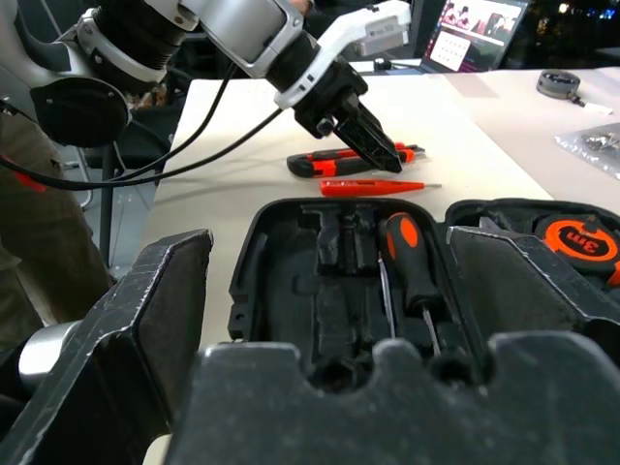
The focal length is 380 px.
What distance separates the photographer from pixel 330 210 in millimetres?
314

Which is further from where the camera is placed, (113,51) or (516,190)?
(516,190)

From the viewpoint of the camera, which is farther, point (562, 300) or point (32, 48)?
point (32, 48)

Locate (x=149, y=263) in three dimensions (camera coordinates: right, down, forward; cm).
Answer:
(-2.9, 0.6, 7.1)

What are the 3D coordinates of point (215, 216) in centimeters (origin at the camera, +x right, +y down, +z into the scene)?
(-8.1, -1.3, 34.4)

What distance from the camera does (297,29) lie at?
293 millimetres

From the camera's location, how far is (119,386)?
0.059 meters

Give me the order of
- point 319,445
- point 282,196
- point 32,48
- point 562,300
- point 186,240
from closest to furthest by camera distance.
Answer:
point 319,445 → point 562,300 → point 186,240 → point 32,48 → point 282,196

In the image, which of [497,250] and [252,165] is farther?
[252,165]

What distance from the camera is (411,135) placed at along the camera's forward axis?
475 millimetres

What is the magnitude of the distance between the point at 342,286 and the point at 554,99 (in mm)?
529

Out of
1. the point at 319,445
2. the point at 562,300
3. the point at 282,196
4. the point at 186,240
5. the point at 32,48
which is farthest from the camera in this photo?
the point at 282,196

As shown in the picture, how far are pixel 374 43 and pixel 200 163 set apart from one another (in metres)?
0.213

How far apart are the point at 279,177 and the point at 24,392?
0.980 feet

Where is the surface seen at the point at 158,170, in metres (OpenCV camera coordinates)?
(-0.221, -0.092, 0.574)

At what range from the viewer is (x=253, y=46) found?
0.289 meters

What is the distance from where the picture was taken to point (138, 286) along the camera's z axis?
65 millimetres

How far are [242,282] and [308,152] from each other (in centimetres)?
22.9

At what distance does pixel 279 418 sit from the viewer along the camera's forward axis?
42 mm

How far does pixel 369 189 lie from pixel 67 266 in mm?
764

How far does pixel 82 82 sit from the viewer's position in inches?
11.18

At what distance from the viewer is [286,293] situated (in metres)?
0.262

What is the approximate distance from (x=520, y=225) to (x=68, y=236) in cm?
84.8
